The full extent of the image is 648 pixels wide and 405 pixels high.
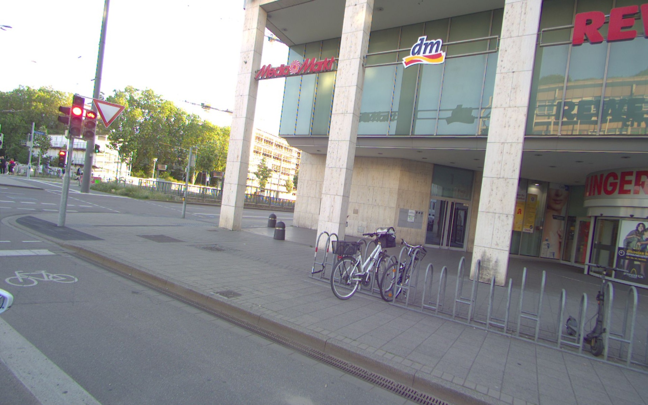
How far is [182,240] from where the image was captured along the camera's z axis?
1015 cm

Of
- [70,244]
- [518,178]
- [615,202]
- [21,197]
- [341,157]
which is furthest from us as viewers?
[21,197]

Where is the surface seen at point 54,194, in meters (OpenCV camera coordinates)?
(-15.38, -0.93, 18.89)

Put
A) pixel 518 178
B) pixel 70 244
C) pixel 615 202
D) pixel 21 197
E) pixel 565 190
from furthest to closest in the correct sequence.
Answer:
pixel 565 190 → pixel 21 197 → pixel 615 202 → pixel 518 178 → pixel 70 244

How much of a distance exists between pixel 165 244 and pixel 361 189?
10.9 meters

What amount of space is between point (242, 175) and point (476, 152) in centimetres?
953

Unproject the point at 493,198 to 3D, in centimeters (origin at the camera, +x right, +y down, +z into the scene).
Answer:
(452, -32, 893)

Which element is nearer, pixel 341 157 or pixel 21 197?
pixel 341 157

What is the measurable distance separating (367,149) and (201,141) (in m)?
73.2

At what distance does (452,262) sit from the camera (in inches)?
494

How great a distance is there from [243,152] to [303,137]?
3.64m

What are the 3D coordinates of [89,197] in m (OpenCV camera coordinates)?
(-14.59, -0.86, 20.59)

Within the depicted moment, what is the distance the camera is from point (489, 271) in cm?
867

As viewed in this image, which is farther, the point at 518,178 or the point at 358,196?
the point at 358,196

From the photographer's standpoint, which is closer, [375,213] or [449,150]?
[449,150]

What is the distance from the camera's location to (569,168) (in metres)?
13.6

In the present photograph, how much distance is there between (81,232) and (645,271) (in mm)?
18354

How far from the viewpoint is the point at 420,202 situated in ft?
55.7

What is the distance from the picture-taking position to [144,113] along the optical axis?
7945cm

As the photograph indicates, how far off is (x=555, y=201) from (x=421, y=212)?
7775 millimetres

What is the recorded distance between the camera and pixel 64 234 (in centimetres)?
856

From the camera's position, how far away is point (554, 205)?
18.2 m

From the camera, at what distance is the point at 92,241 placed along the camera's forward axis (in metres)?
8.00
